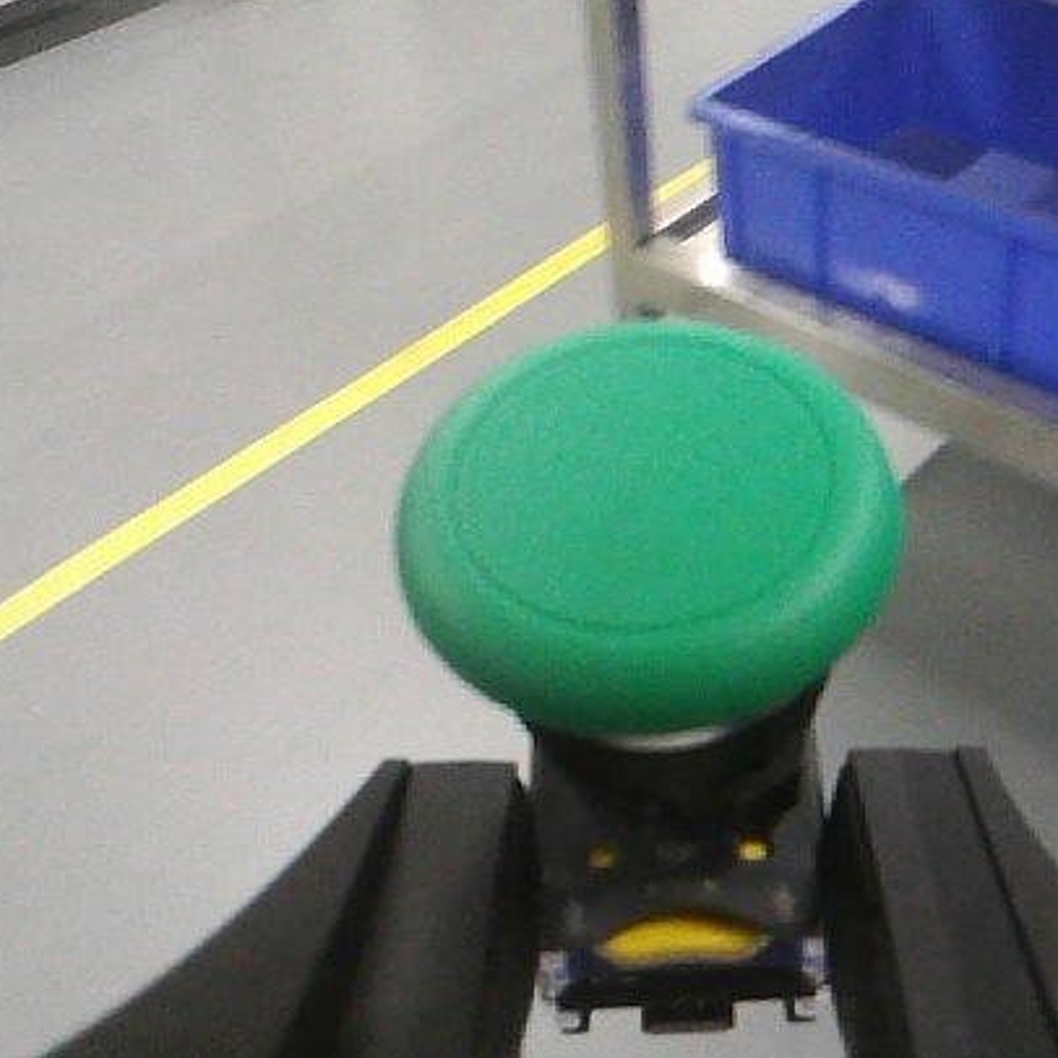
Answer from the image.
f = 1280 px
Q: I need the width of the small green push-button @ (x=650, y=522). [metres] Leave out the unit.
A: 0.039
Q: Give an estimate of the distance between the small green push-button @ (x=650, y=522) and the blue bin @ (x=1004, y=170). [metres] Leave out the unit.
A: 1.312
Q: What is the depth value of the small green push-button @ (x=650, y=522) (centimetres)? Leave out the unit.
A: 9.6
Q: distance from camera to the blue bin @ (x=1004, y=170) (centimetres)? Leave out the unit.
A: 131.4
